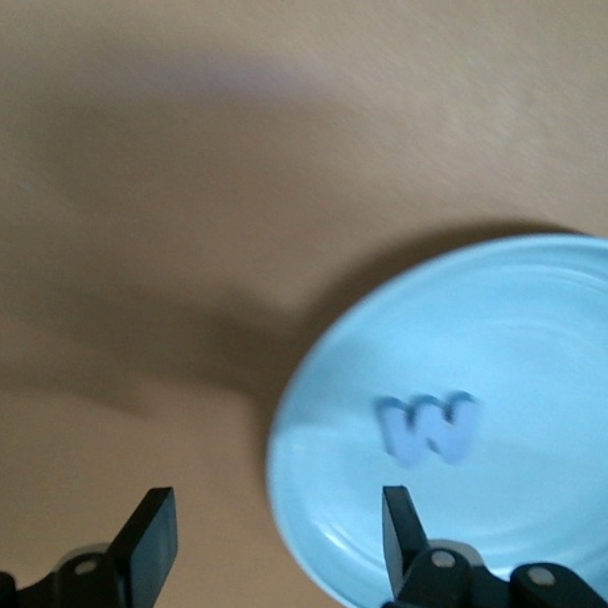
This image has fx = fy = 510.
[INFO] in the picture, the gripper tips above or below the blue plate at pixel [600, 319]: below
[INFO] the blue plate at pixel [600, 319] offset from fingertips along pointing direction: 1.6 in
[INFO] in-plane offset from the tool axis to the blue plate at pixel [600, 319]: right 4.9 in / up 2.2 in
